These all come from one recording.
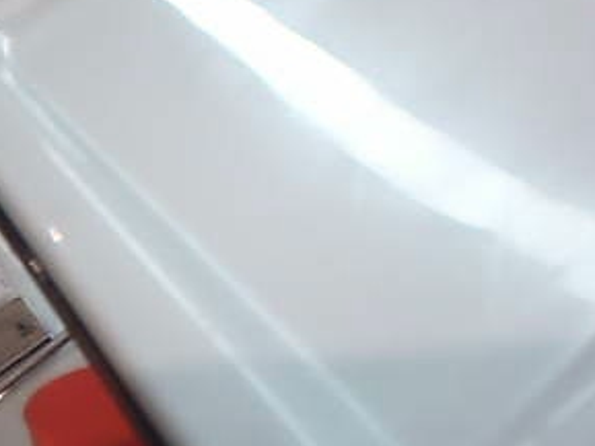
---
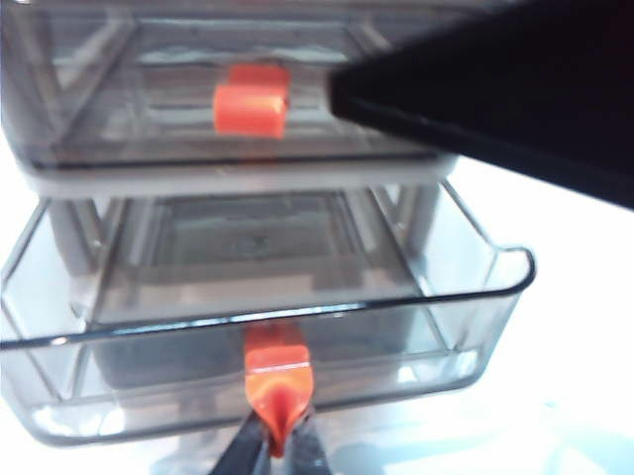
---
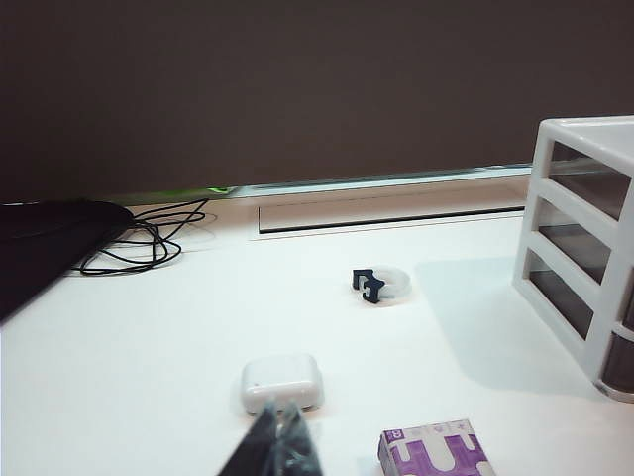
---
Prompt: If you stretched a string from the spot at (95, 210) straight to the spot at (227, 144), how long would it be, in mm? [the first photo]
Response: 17

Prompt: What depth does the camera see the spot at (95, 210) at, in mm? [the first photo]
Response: 108

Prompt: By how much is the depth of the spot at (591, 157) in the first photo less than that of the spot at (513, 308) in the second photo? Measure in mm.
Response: 152

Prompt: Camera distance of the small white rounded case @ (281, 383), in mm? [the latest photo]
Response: 317

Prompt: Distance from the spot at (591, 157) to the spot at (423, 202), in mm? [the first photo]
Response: 16

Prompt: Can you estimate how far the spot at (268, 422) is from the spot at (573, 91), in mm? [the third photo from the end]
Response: 45

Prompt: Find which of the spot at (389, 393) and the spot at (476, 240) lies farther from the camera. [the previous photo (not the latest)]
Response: spot at (476, 240)

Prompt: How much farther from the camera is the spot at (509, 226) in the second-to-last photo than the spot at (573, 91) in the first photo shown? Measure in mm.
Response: 220

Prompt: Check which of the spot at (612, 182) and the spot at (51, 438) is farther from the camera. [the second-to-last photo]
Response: spot at (51, 438)

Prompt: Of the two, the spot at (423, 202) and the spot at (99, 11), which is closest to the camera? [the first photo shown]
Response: spot at (423, 202)

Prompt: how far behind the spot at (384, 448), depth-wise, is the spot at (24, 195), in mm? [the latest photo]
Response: 405

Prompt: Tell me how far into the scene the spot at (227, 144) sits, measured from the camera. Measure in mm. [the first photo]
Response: 108

